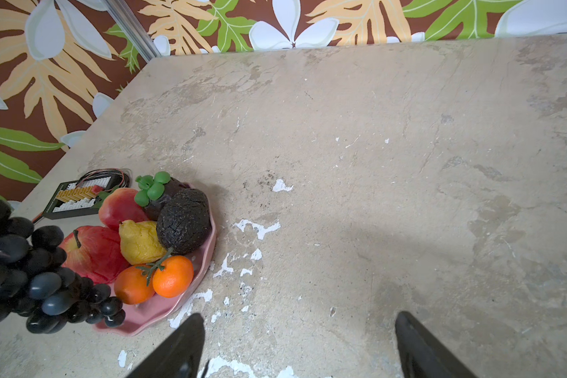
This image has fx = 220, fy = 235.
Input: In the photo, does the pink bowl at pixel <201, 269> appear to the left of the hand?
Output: yes
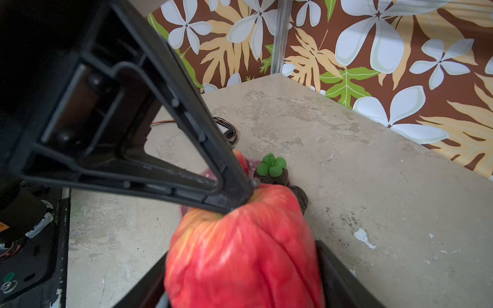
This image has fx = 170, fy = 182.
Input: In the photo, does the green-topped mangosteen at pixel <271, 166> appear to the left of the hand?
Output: no
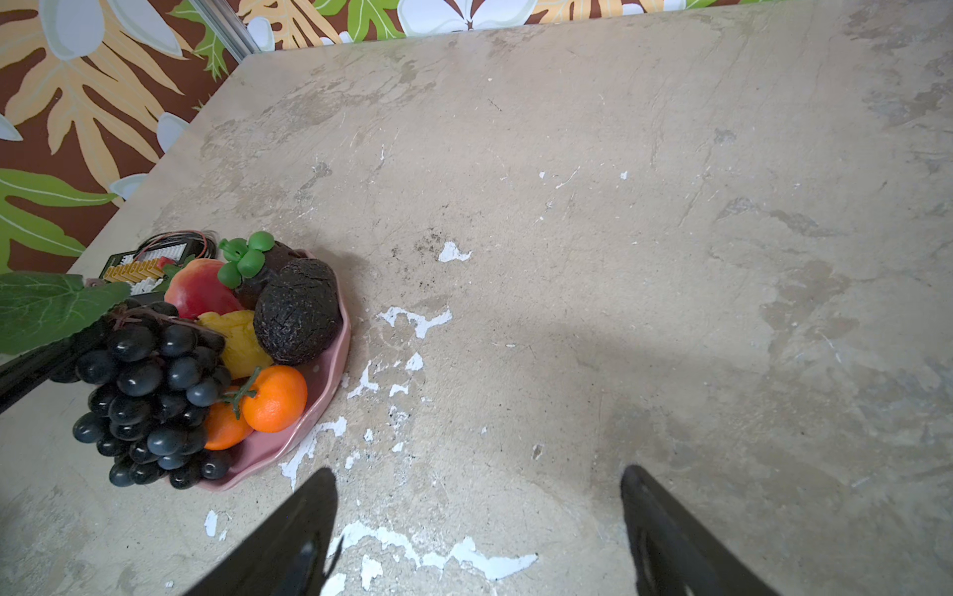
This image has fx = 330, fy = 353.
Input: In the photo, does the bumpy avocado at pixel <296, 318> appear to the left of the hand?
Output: yes
